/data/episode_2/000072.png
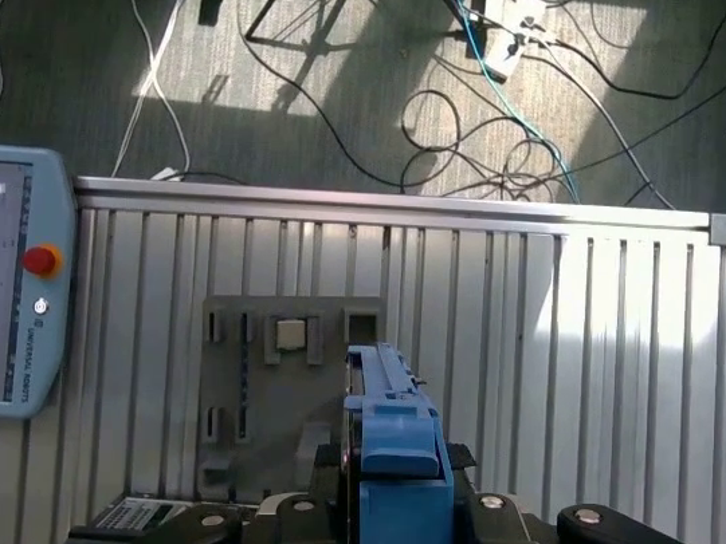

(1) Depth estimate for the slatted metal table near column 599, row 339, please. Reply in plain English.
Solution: Its depth is about 24.6 inches.
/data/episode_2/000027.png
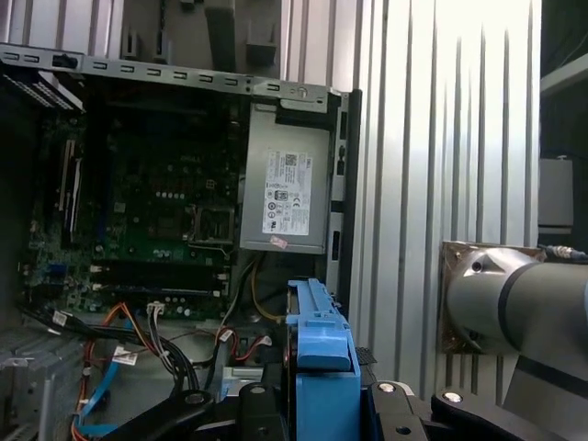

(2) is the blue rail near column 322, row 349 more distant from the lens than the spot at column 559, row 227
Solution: no
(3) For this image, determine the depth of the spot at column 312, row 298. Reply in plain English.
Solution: The spot at column 312, row 298 sits about 7.0 inches away.
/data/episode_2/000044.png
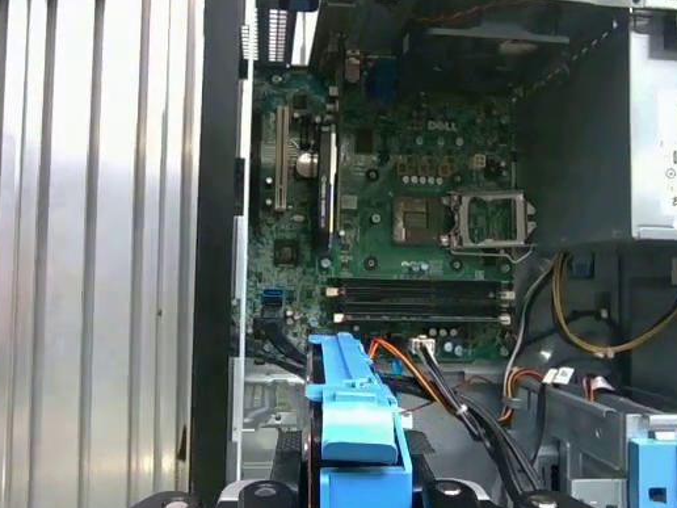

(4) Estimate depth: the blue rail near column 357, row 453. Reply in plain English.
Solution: Around 4.6 inches.
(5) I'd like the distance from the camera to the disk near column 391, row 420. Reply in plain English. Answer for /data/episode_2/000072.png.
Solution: Depth: 5.2 inches.
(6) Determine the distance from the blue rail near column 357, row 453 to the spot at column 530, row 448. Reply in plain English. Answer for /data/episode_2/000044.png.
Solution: approx 12.9 inches
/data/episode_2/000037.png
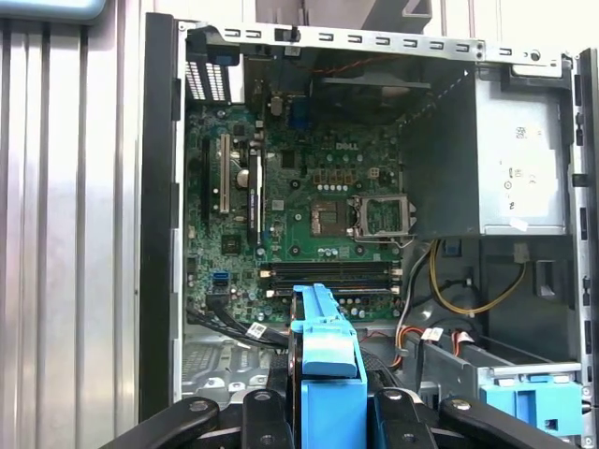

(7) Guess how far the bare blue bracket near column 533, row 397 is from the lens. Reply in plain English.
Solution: 11.2 inches.
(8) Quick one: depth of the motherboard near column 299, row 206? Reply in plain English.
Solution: 16.6 inches, roughly.
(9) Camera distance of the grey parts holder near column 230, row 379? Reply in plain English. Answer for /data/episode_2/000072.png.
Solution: Looks like 23.6 inches.
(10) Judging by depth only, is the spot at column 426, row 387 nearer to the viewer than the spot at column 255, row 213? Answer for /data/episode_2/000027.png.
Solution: no
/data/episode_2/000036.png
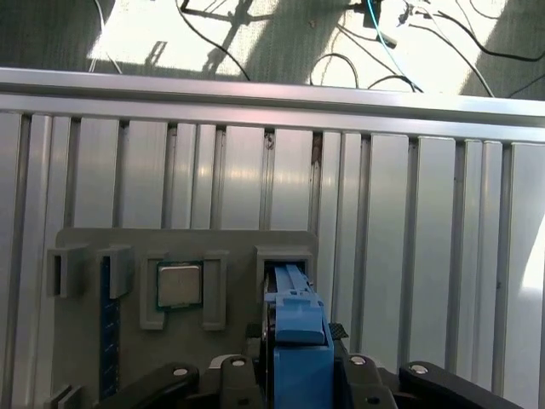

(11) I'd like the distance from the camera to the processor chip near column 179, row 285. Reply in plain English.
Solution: Around 10.0 inches.
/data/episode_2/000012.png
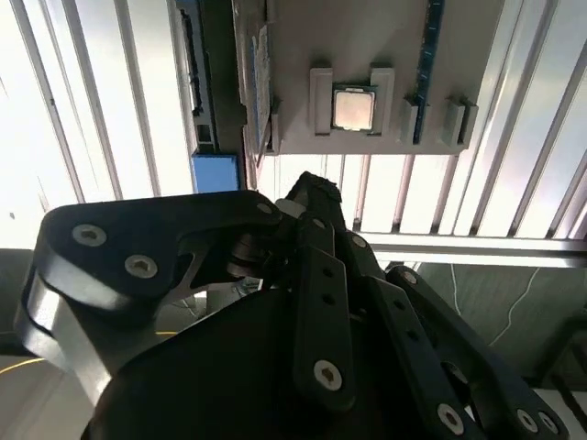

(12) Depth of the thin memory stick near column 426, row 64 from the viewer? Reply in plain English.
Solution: Around 10.5 inches.
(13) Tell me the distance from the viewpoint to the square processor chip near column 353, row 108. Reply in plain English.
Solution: About 11.5 inches from the camera.
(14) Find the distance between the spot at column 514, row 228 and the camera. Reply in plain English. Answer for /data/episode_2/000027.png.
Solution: 21.5 inches from the camera.
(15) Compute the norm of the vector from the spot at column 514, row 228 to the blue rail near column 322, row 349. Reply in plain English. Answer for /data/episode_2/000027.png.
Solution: That's roughly 21.1 inches.
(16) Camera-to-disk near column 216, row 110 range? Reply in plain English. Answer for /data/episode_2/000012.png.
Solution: 6.2 inches, roughly.
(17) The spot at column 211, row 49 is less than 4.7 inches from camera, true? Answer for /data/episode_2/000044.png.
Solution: no
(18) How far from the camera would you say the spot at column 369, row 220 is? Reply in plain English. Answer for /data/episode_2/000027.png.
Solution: 20.3 inches.
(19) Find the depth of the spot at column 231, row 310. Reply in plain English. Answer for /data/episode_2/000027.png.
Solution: Approximately 17.9 inches.
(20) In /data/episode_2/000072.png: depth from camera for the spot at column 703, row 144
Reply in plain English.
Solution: It's roughly 59.3 inches from the lens.
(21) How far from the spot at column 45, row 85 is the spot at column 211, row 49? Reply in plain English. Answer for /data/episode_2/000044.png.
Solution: Approximately 9.5 inches.
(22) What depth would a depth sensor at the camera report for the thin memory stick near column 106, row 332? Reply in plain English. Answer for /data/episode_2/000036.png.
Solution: About 9.6 inches.
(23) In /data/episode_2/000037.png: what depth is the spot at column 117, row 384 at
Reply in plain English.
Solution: It's roughly 15.9 inches from the lens.
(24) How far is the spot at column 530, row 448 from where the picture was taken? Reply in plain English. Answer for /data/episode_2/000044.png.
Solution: That's 15.6 inches.
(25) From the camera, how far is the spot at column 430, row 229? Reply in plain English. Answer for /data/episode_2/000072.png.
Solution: Close to 24.5 inches.
